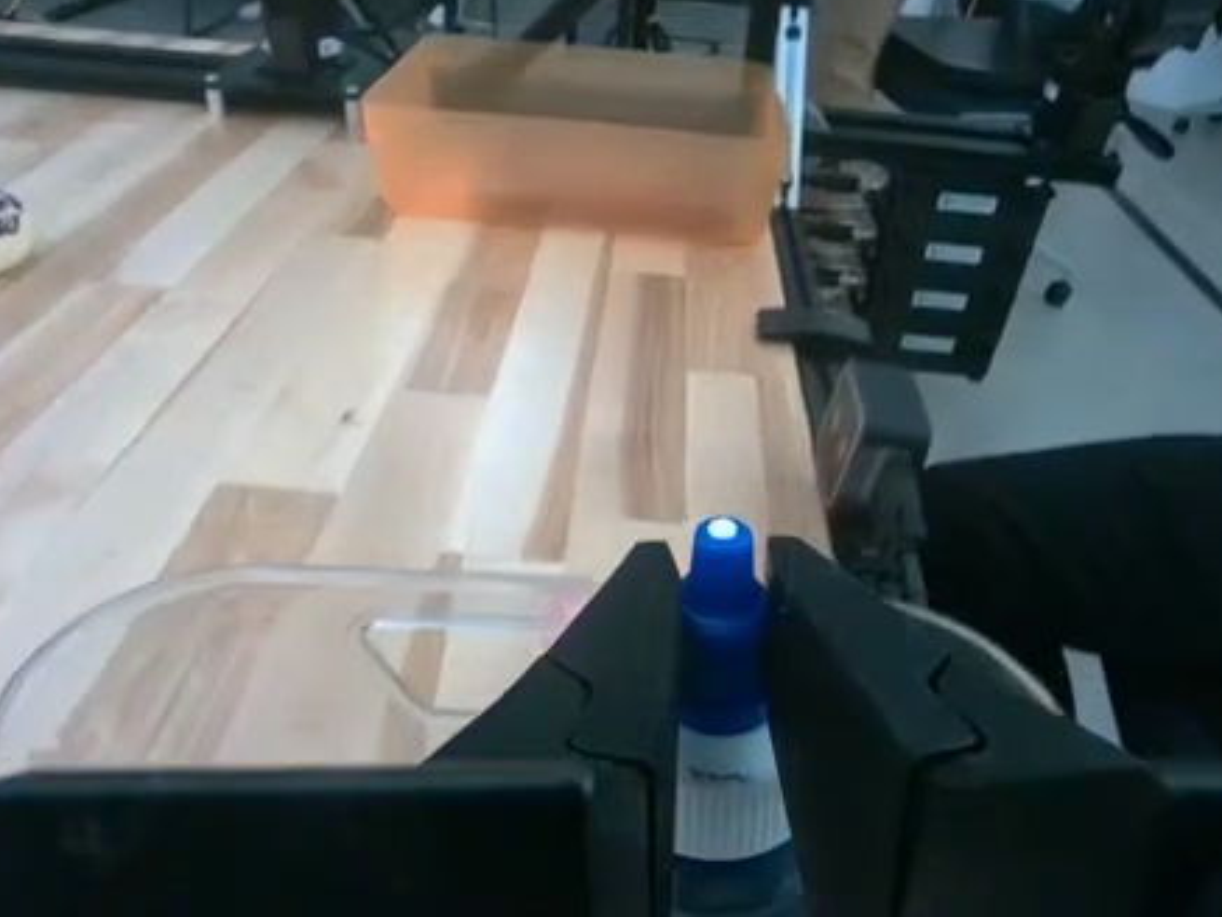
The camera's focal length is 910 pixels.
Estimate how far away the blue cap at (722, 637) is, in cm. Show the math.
Physical size ≈ 2.3 cm
Edges: (722, 518), (722, 733)
Size in pixels = 733 - 518 = 215 px
Depth = focal length × physical size / size in pixels = 910 × 2.3 / 215 = 9.7 cm
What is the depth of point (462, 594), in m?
0.308
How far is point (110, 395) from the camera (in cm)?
38.4
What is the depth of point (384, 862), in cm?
3.5
